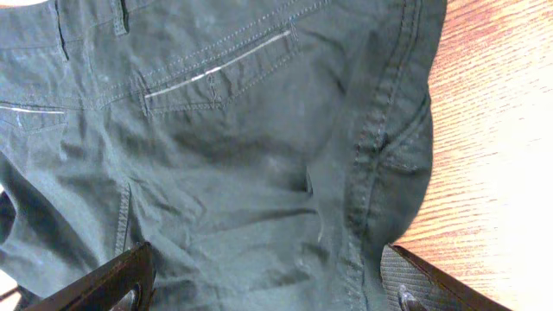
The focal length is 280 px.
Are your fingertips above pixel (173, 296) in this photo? Yes.
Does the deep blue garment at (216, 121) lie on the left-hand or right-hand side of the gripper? Left.
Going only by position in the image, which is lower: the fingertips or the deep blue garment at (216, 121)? The fingertips.
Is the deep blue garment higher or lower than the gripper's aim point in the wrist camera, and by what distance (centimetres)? Up by 0.6 centimetres.
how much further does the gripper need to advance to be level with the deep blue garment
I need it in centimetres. 13.0 centimetres.
